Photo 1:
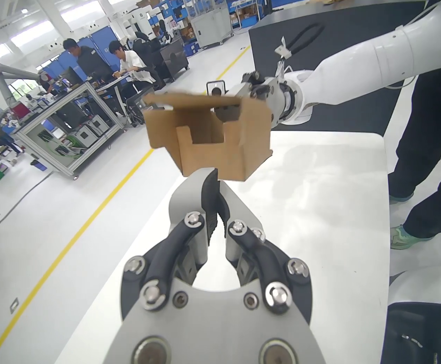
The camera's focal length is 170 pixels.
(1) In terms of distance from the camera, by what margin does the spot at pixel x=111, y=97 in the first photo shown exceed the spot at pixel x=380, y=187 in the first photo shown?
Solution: approx. 232.4 centimeters
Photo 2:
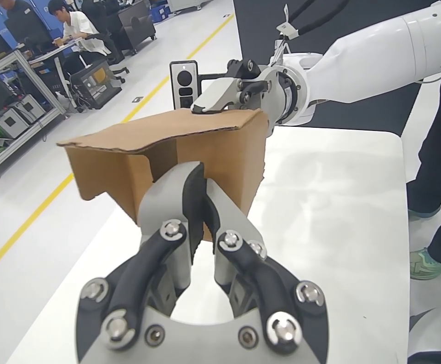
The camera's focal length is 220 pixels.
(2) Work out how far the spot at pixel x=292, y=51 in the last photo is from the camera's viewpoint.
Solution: approx. 93.1 centimeters
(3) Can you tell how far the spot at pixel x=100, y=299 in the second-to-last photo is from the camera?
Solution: approx. 41.6 centimeters
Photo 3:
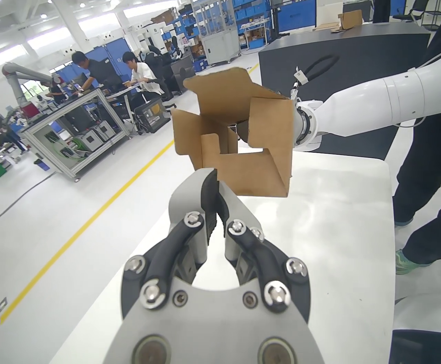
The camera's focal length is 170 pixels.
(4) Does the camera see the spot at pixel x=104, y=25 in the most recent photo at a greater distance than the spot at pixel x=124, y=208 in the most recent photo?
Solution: yep
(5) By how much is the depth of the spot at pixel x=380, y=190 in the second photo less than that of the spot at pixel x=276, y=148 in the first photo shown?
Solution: 13.0 centimeters
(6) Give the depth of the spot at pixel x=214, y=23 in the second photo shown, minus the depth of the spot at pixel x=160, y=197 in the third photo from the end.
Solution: 223.1 centimeters
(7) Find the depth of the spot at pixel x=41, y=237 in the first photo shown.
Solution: approx. 178.4 centimeters
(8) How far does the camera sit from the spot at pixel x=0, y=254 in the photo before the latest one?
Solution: approx. 142.1 centimeters
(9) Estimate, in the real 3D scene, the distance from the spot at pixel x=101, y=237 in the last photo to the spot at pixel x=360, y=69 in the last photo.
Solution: approx. 217.8 centimeters
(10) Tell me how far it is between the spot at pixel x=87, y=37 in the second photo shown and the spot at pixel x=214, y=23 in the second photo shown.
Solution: approx. 223.0 centimeters
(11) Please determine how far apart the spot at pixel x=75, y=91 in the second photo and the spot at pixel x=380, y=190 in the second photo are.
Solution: approx. 319.0 centimeters
